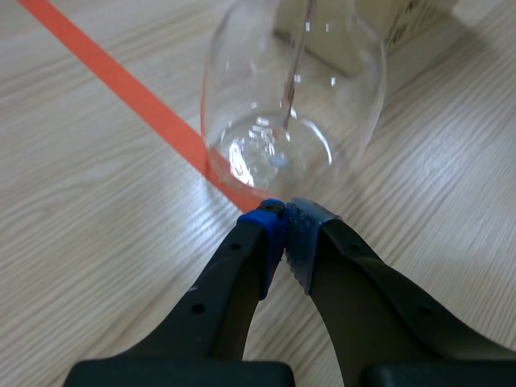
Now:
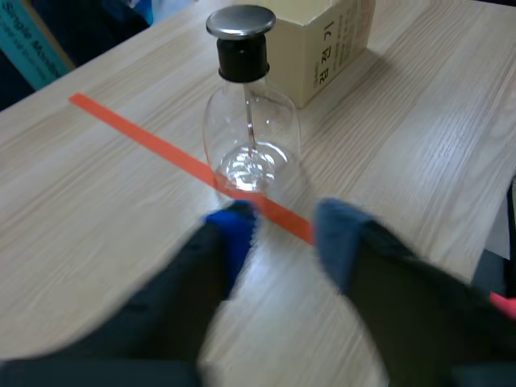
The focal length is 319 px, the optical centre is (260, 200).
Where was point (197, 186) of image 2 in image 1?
[176, 167]
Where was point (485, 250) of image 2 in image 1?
out of view
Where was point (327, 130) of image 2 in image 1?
[392, 118]
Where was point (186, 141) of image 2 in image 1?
[172, 88]
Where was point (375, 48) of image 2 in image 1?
[463, 16]
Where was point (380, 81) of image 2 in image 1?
[471, 62]
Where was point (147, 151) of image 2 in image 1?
[107, 92]
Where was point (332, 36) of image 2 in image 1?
out of view
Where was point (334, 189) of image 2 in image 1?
[397, 217]
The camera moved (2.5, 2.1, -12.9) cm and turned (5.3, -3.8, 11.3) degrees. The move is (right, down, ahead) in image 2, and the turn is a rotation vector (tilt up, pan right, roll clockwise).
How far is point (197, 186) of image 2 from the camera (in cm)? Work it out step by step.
Same point in image 1: (176, 167)
Lens distortion: small
With the camera's turn undone = (176, 167) rotated by (-5.3, 3.8, -11.3) degrees = (197, 211)
Disparity in y = 211 − 186 = 25 px
Pixels from centre = 211 − 200 = 11 px
Depth = (focal length × move down − pixels from centre × move ahead) ÷ disparity = (319 × 2.1 − 11 × (-12.9)) ÷ 25 = (669.9 − (-141.9)) ÷ 25 = 811.8 ÷ 25 = 32.5 cm
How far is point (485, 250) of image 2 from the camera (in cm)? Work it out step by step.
Same point in image 1: out of view, so can't triangulate
Estimated depth ≈ 26.2 cm
